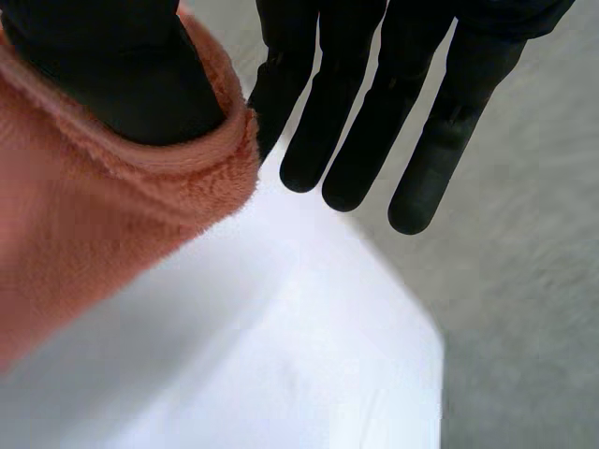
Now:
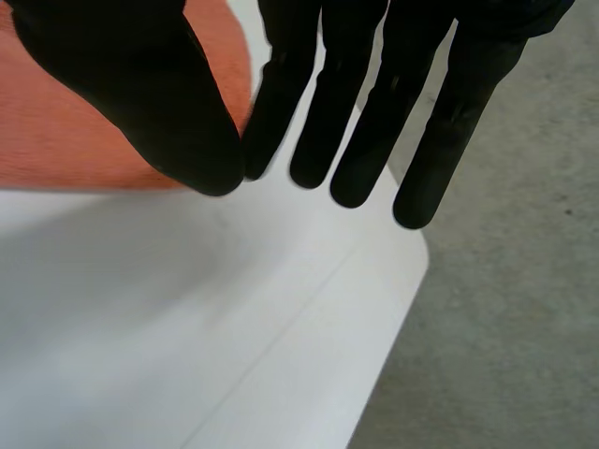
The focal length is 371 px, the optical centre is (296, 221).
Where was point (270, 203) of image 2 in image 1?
[312, 351]
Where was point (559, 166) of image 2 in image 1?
[523, 251]
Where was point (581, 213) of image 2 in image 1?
[552, 285]
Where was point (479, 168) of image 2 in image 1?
[459, 261]
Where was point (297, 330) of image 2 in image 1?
out of view
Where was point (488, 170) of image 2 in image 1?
[467, 261]
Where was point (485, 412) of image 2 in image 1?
out of view
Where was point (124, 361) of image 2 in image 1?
out of view
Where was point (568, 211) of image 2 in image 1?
[541, 285]
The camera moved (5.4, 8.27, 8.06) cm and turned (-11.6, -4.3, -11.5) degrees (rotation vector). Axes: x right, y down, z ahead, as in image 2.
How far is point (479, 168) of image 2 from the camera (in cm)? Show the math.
Same point in image 1: (459, 261)
Lens distortion: small
Corrected for the turn = (459, 261) rotated by (11.6, 4.3, 11.5) degrees = (487, 222)
Shift in y = 222 − 168 = 54 px
Pixels from centre = 222 − 221 = 1 px
Depth = (focal length × move down − pixels from centre × move ahead) ÷ shift = (371 × 8.27 − 1 × 8.06) ÷ 54 = (3068.17 − 8.06) ÷ 54 = 3060.11 ÷ 54 = 56.7 cm
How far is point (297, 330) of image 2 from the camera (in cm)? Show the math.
Same point in image 1: out of view, so can't triangulate
Depth by eye ≈ 32.7 cm
